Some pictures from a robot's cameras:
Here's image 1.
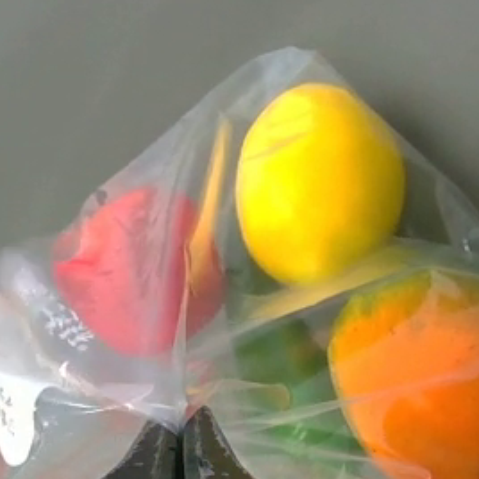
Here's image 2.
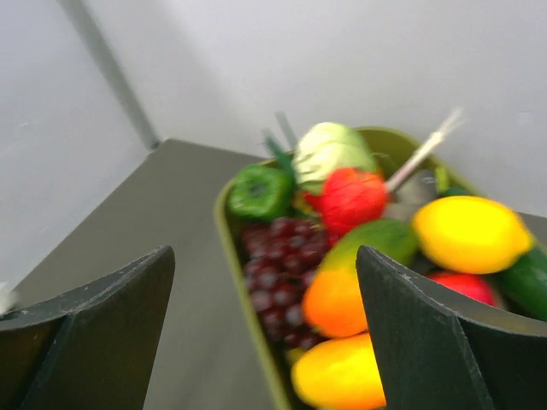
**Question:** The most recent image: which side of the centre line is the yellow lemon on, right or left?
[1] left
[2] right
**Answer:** 2

